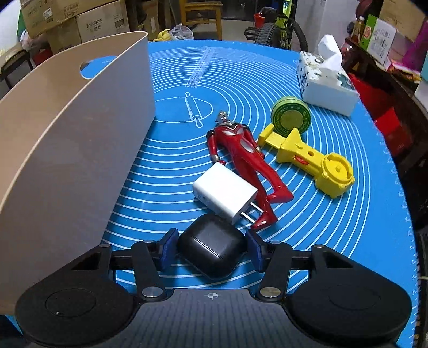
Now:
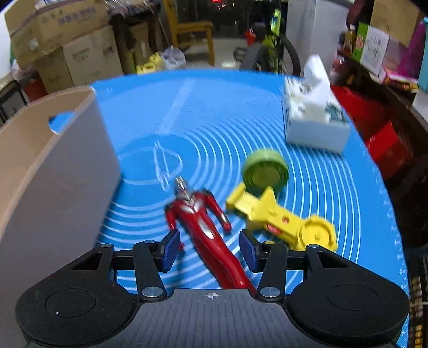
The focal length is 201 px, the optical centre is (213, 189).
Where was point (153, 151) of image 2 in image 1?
[185, 98]
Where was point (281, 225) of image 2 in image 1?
[307, 157]
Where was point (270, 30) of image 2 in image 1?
[281, 12]
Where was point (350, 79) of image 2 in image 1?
[356, 66]
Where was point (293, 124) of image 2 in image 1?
[310, 84]
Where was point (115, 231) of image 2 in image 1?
[150, 162]
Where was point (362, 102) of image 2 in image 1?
[366, 88]
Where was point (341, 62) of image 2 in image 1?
[348, 49]
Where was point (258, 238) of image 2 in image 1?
[286, 172]
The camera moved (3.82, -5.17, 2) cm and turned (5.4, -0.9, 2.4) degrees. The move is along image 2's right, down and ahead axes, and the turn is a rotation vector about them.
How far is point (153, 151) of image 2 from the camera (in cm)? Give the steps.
Same point in image 1: (185, 98)
Lens distortion: too large to triangulate
Depth by eye ≈ 26.1 cm
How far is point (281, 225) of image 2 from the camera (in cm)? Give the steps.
Same point in image 1: (307, 157)
Lens distortion: too large to triangulate
Depth by eye ≈ 17.0 cm
